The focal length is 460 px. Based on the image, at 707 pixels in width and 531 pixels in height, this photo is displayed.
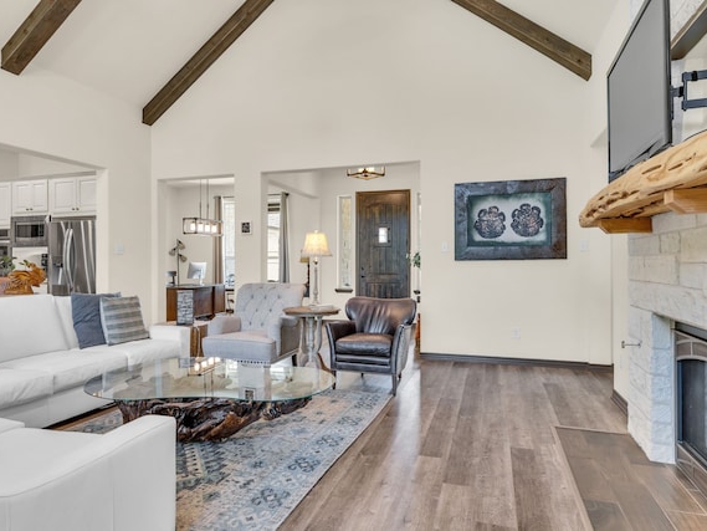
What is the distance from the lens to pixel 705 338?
217 centimetres

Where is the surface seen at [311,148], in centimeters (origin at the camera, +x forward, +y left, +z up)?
(576, 53, 148)

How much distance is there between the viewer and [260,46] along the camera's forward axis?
593cm

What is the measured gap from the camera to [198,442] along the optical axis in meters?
2.71

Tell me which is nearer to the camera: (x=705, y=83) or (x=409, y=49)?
(x=705, y=83)

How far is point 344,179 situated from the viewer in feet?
28.6

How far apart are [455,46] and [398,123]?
41.4 inches

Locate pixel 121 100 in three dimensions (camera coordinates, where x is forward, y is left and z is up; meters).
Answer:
(5.94, 3.03, 2.16)

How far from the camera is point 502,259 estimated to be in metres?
5.09

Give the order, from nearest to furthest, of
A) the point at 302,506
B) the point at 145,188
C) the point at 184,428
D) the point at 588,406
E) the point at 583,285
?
1. the point at 302,506
2. the point at 184,428
3. the point at 588,406
4. the point at 583,285
5. the point at 145,188

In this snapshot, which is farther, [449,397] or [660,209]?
[449,397]

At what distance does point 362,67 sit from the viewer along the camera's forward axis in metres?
5.53

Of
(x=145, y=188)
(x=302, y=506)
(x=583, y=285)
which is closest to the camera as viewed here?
(x=302, y=506)

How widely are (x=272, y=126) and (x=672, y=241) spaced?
4780mm

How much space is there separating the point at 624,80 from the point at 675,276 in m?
1.07

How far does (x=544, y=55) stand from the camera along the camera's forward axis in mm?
4903

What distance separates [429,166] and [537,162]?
1.17m

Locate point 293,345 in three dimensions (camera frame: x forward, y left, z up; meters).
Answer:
(4.68, 0.61, -0.82)

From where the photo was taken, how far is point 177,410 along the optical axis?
8.66ft

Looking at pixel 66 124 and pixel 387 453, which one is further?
pixel 66 124

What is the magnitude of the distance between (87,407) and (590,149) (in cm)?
505

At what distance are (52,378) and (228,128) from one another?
413 cm

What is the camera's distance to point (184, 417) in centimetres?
263
